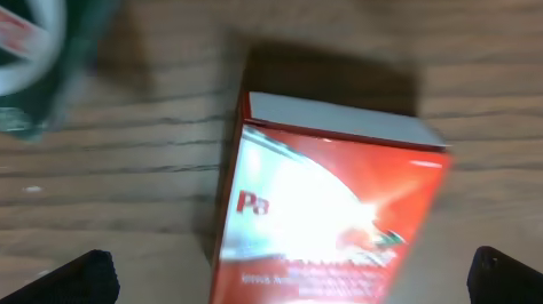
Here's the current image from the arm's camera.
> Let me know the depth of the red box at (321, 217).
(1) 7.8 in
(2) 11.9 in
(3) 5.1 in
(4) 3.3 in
3
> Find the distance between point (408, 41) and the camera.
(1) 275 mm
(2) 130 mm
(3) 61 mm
2
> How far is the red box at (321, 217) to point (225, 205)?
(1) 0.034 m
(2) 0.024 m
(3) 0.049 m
1
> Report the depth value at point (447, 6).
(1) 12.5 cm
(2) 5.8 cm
1
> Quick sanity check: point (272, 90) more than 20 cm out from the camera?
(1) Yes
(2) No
2
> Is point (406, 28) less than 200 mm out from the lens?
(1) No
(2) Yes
2
